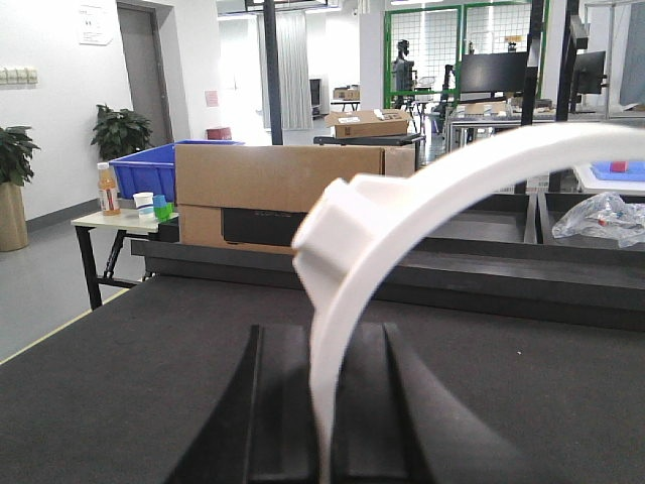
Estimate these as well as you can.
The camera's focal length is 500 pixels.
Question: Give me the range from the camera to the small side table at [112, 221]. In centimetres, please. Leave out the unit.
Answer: 179.0

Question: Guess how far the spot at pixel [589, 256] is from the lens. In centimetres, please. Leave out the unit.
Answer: 110.8

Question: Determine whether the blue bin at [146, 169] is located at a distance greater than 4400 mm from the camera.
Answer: no

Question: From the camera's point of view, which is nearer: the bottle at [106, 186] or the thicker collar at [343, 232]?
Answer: thicker collar

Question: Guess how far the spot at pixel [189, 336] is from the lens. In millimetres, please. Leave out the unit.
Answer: 881

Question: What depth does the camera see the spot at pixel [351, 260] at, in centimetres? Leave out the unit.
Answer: 8.9

